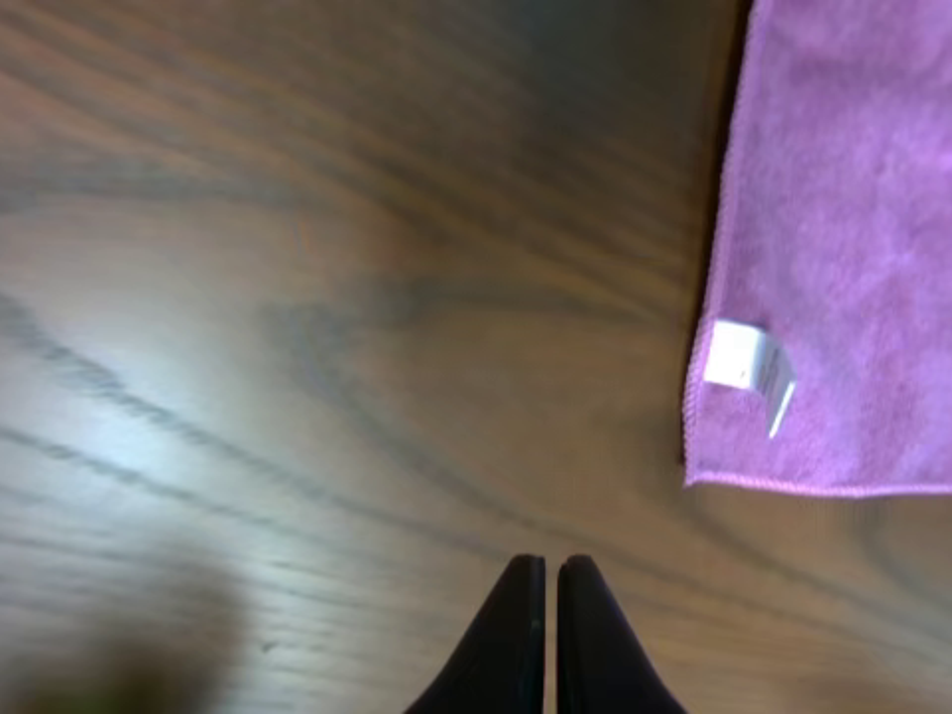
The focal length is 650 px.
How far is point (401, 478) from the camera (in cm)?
18.5
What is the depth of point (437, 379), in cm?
18.2
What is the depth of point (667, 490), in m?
0.214
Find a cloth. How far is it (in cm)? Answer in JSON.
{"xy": [947, 248], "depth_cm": 22.8}
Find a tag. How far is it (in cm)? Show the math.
Location: (748, 363)
Edges: (737, 387), (777, 342)
Size in pixels = sqrt((777 - 737)^2 + (387 - 342)^2) = 60 px
Actual size ≈ 1.9 cm
Depth = focal length * actual size / size in pixels = 650 * 1.9 / 60 = 20.6 cm
